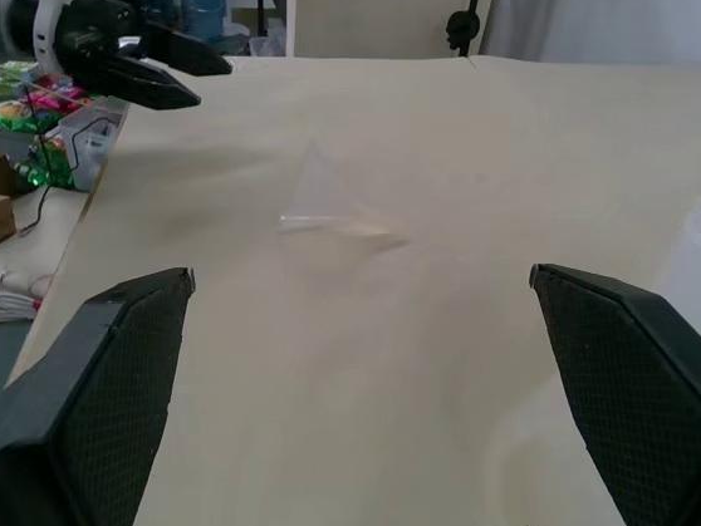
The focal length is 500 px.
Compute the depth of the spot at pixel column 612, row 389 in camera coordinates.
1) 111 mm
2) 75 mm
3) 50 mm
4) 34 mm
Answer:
2
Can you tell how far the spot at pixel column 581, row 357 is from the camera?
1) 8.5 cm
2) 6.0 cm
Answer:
1
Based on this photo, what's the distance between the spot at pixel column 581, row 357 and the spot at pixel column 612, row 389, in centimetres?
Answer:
1.0 cm
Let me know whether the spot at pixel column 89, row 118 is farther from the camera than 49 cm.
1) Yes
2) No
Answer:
1
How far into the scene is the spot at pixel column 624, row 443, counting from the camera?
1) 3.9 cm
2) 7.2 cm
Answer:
2
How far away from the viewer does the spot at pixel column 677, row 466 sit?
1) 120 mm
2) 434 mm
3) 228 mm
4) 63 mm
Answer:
4
